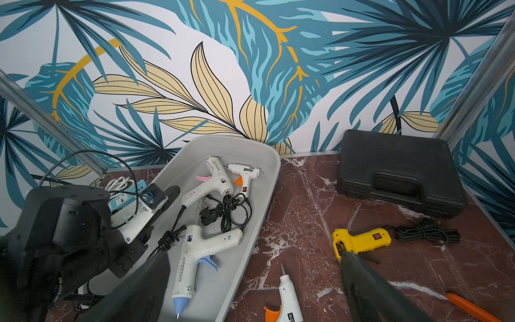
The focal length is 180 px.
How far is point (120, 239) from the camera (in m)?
0.290
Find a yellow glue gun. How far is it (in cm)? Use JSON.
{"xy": [359, 242], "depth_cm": 38.0}
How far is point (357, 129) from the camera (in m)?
0.547
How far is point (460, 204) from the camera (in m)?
0.357
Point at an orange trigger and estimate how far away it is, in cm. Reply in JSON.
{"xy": [239, 182], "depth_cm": 54.5}
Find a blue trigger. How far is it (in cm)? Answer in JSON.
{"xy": [209, 261], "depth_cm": 40.3}
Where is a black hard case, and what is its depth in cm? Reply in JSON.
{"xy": [398, 173], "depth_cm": 41.8}
